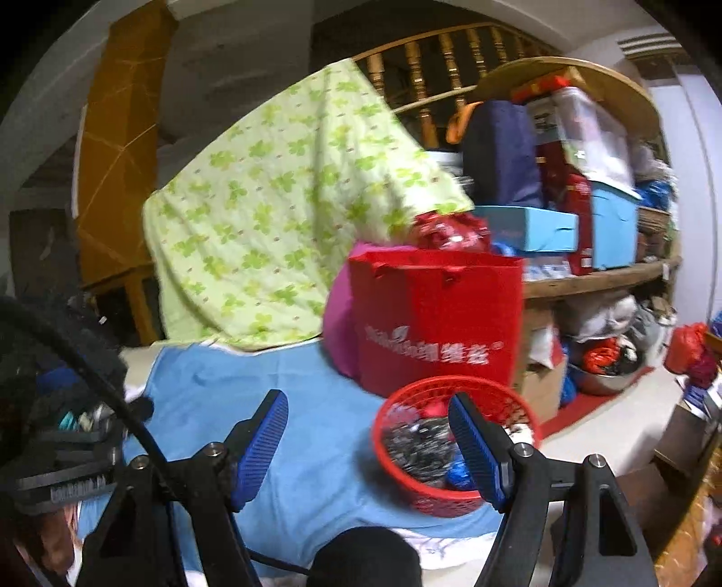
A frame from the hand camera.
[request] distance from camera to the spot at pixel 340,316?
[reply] 74.2 centimeters
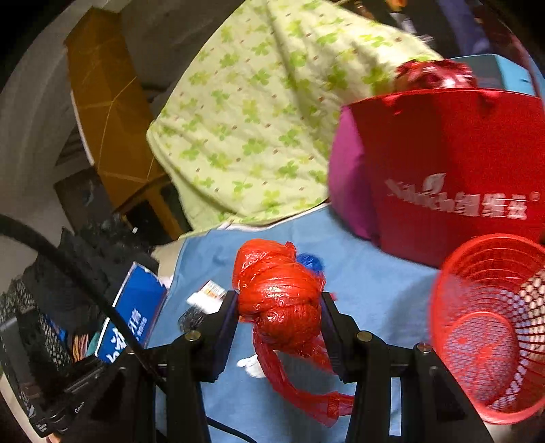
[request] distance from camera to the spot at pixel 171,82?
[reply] 269.3 centimeters
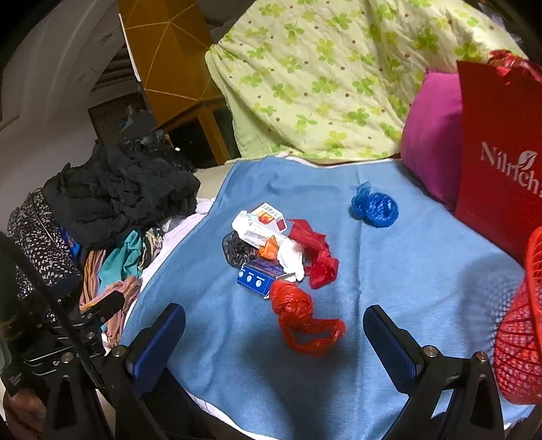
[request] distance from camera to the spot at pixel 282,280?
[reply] 31.0 centimeters
